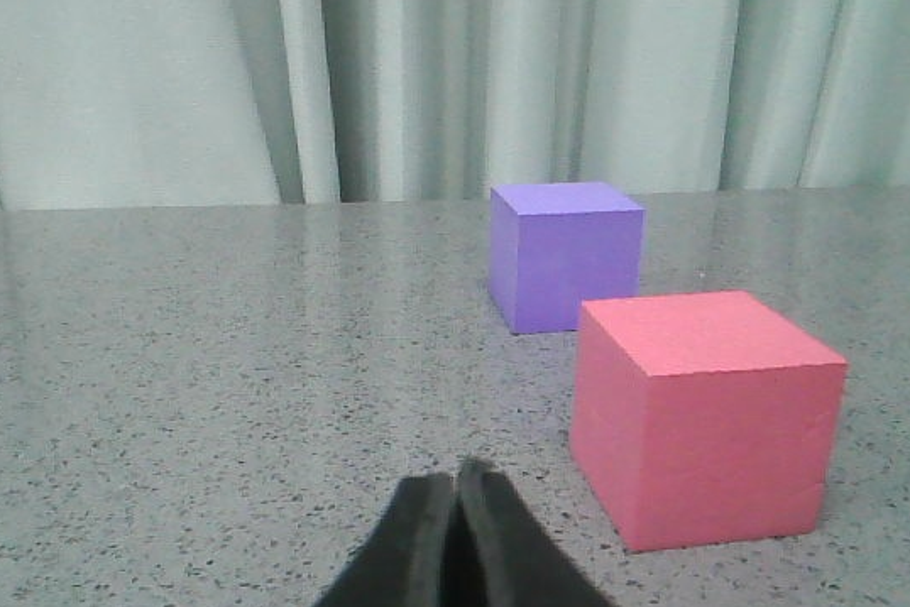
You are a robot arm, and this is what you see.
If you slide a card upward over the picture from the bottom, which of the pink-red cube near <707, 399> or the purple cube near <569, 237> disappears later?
the purple cube
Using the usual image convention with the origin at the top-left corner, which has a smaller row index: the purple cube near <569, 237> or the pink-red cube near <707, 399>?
the purple cube
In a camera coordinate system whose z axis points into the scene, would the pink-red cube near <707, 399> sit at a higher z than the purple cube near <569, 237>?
no
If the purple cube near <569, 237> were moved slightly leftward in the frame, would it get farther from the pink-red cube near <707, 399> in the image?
yes
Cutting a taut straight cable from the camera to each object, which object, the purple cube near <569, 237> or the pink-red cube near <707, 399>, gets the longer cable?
the purple cube
